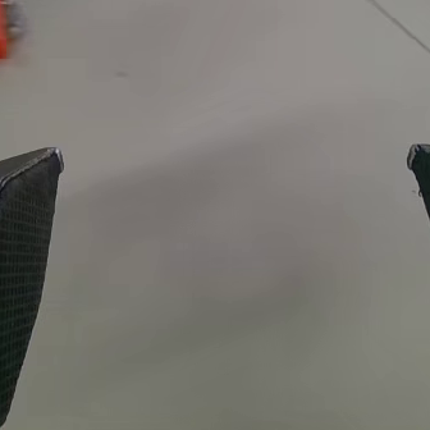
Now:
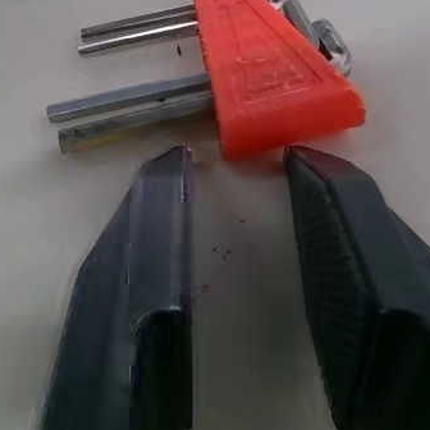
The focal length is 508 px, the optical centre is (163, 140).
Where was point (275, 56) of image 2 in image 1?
out of view
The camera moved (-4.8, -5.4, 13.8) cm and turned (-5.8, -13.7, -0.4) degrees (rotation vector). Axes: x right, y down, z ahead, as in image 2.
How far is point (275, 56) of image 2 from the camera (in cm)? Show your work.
Same point in image 1: out of view, so can't triangulate
Estimated depth ≈ 10.3 cm
